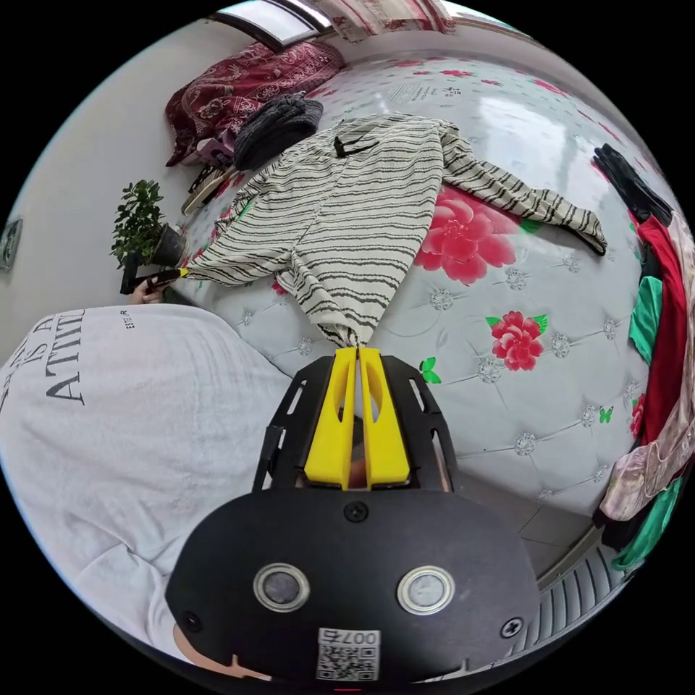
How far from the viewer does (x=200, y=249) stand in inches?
30.03

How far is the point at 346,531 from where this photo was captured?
0.132 feet

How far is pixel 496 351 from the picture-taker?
26.1 cm

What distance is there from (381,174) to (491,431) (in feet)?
1.889

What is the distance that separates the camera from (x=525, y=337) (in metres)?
0.242

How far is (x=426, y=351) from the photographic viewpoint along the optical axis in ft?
1.012

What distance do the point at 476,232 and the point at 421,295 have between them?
0.535 feet

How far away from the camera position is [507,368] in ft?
0.825

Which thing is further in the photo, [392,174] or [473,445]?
[392,174]

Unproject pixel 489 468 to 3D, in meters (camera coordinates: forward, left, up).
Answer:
(0.250, -0.227, -0.185)

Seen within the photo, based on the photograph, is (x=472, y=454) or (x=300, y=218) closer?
(x=472, y=454)

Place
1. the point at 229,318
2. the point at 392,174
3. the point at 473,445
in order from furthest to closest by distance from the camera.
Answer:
1. the point at 229,318
2. the point at 392,174
3. the point at 473,445

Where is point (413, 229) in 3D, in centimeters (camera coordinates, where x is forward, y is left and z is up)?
(31.9, -11.8, 22.5)

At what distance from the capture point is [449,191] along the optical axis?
30.1 cm

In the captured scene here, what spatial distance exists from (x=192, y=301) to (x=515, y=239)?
108.1 cm

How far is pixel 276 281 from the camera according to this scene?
1.539 ft

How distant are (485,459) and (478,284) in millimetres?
281

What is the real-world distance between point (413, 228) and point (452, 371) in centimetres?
26.0

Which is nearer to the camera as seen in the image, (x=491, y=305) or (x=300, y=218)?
(x=491, y=305)

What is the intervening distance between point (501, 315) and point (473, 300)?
0.169 feet

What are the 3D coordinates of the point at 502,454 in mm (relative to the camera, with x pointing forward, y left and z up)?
(241, -243, -157)

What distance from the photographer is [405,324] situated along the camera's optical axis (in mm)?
328

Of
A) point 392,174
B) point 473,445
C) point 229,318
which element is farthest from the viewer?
point 229,318
